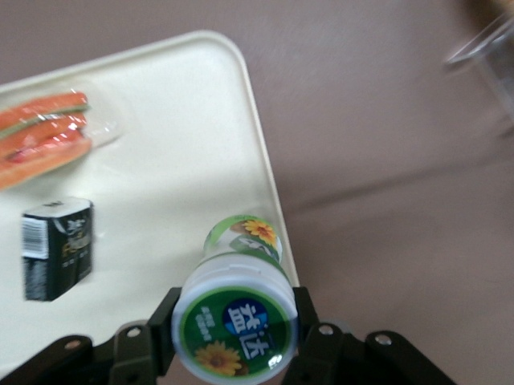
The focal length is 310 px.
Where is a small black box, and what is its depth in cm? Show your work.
Location: (55, 247)
Opposite edges: (57, 200), (57, 297)
Size in pixels = 297 - 200 = 97 px
Real size ≈ 8.0 cm
Depth = focal length · real size / size in pixels = 310 · 8.0 / 97 = 25.6 cm
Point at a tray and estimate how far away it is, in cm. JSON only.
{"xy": [161, 160], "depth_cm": 27.5}
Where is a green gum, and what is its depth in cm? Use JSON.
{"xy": [235, 317], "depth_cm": 12.4}
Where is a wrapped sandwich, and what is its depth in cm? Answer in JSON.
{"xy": [44, 135], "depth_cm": 22.6}
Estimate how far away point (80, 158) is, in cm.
27.5
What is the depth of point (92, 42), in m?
0.257
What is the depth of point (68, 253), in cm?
25.4
